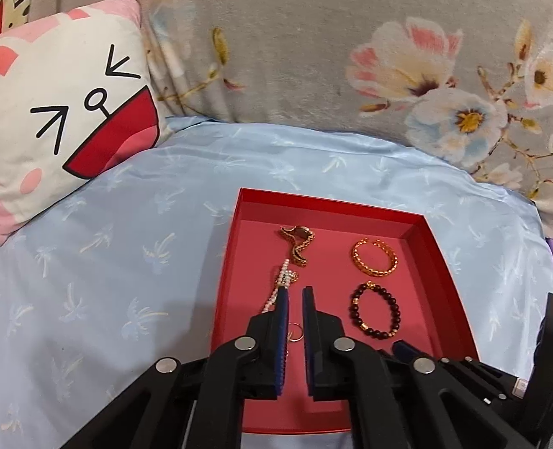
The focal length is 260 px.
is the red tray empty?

No, there is jewelry in it.

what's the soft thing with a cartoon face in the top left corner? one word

Pillow

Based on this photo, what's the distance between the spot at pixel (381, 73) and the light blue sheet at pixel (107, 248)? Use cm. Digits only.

47.6

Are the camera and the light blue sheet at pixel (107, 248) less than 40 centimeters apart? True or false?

true

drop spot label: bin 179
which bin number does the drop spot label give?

Bin 179

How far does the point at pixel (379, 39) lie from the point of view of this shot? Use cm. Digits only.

30.2

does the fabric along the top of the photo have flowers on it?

Yes, it has a floral pattern.

